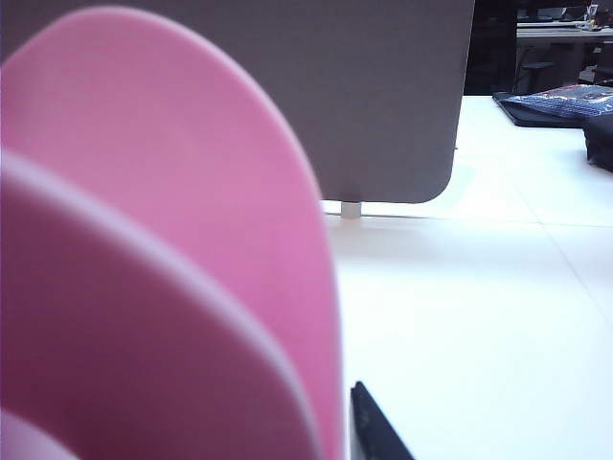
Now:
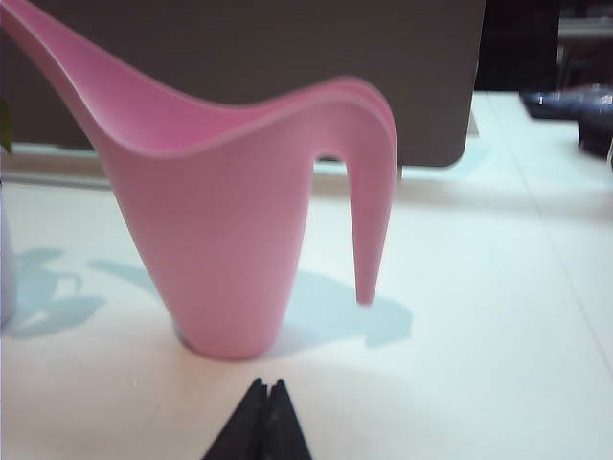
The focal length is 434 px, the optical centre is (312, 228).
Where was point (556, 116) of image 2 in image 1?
[547, 124]
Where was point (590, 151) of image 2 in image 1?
[604, 168]
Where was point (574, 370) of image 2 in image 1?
out of view
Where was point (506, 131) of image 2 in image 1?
[490, 143]
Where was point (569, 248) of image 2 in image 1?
out of view
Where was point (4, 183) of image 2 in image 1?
out of view
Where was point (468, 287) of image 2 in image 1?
out of view
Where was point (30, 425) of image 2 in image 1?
out of view
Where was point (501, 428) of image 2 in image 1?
out of view
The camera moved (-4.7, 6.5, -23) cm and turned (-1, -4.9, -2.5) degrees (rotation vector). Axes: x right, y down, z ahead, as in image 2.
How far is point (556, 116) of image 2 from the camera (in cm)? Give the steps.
In image 1: (547, 124)
Lens distortion: small
Corrected for the turn = (547, 124) rotated by (1, 4.9, 2.5) degrees = (603, 122)
Disparity in x = 603 - 556 = 47 px
Pixels from centre = 603 - 312 = 291 px
Depth = (focal length · move right - pixels from centre · move ahead) / disparity = (434 · (-4.7) - 291 · (-23)) / 47 = (-2039.8 - (-6693)) / 47 = 4653.2 / 47 = 99.0 cm
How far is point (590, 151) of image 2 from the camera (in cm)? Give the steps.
In image 1: (604, 168)
Lens distortion: small
Corrected for the turn = (604, 168) rotated by (1, 4.9, 2.5) degrees = (665, 171)
Disparity in x = 665 - 590 = 75 px
Pixels from centre = 665 - 312 = 353 px
Depth = (focal length · move right - pixels from centre · move ahead) / disparity = (434 · (-4.7) - 353 · (-23)) / 75 = (-2039.8 - (-8119)) / 75 = 6079.2 / 75 = 81.1 cm
